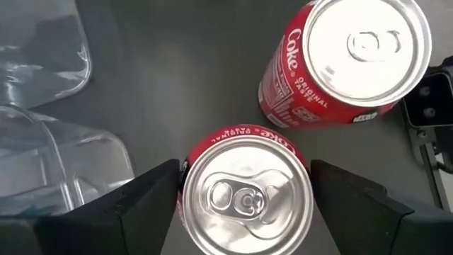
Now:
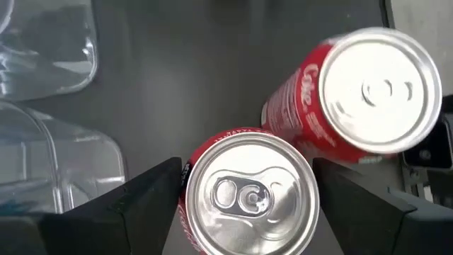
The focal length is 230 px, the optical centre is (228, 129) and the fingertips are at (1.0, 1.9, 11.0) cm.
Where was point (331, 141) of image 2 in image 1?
[323, 103]
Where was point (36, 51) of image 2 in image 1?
[37, 64]
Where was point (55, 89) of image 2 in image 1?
[54, 94]
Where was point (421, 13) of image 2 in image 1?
out of view
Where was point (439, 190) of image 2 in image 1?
[448, 145]
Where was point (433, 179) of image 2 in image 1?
[440, 136]
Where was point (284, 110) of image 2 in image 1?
[275, 81]
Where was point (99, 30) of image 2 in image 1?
[89, 35]
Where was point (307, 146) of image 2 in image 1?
[300, 113]
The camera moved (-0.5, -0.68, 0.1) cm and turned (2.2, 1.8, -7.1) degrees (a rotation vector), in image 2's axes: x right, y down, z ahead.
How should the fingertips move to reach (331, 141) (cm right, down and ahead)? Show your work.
Same point in image 1: (323, 103)
Lens distortion: small
With the camera's turn undone = (323, 103) rotated by (-2.2, -1.8, 7.1) degrees = (316, 123)
Disparity in y = 123 - 141 = -18 px
Pixels from centre = 123 - 129 = -6 px
Depth = (focal length · move down - pixels from centre · move ahead) / disparity = (230 · (-0.68) - (-6) · 0.1) / (-18) = (-156.4 - (-0.6)) / (-18) = -155.8 / (-18) = 8.7 cm
Right of the camera = (x - centre x) · depth / focal length = (331 - 228) · 8.7 / 230 = 3.9 cm
Down from the camera = (y - centre y) · depth / focal length = (141 - 129) · 8.7 / 230 = 0.5 cm
From the fingertips = (right, down, depth) - fingertips = (3.9, 0.5, 8.7) - (1.0, 1.9, 11.0) = (2.9, -1.4, -2.3) cm
Is that point where the fingertips would close? no
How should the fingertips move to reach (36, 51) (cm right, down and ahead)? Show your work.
Same point in image 1: (37, 64)
Lens distortion: small
With the camera's turn undone = (37, 64) rotated by (-2.2, -1.8, 7.1) degrees = (36, 48)
Disparity in y = 48 - 51 = -3 px, too small to triangulate
Depth ≈ 19.8 cm
Right of the camera ≈ -16.8 cm
Down from the camera ≈ -6.9 cm
From the fingertips = (right, down, depth) - fingertips = (-16.8, -6.9, 19.8) - (1.0, 1.9, 11.0) = (-17.8, -8.8, 8.8) cm
Is that point where the fingertips would close? no
